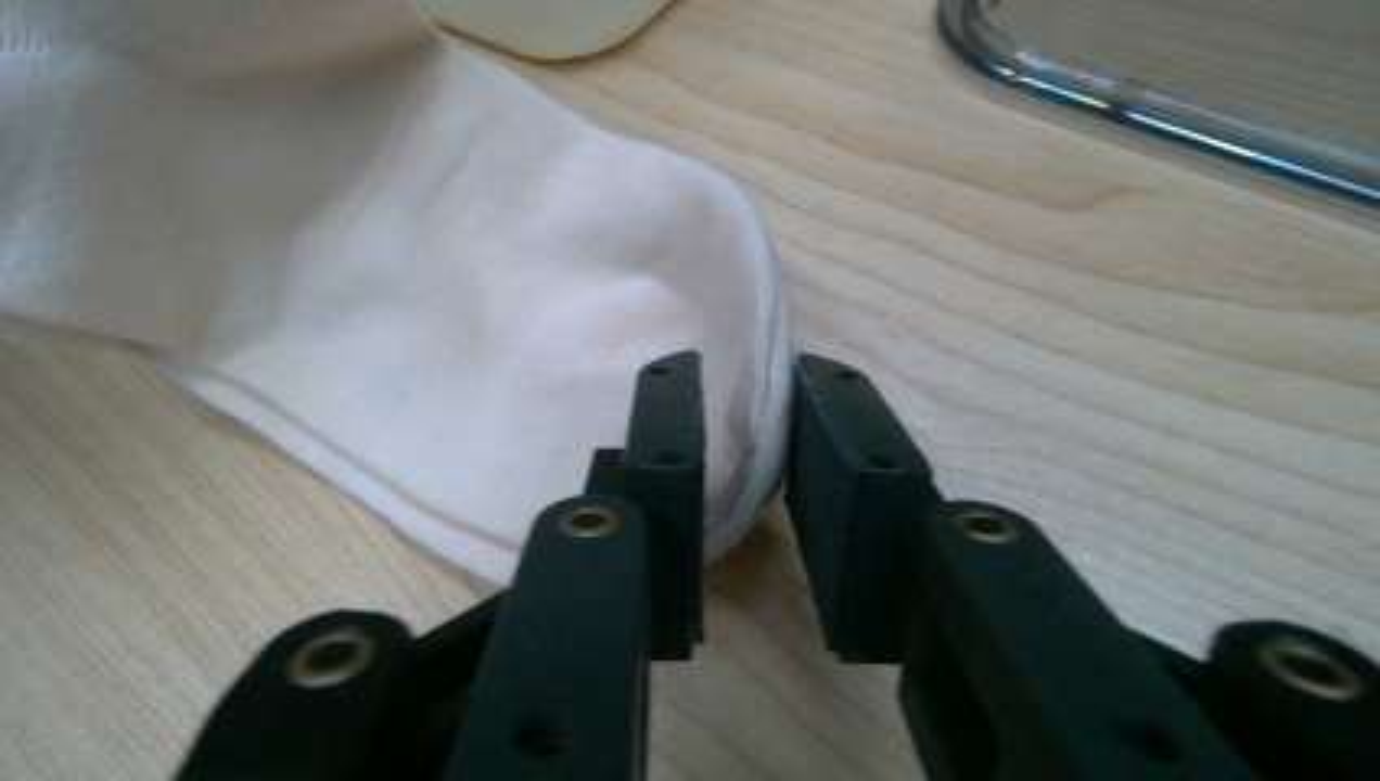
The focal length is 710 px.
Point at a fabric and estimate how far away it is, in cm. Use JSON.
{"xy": [314, 209], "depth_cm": 14.0}
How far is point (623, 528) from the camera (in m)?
0.067
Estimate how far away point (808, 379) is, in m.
0.093
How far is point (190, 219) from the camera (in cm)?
13.1
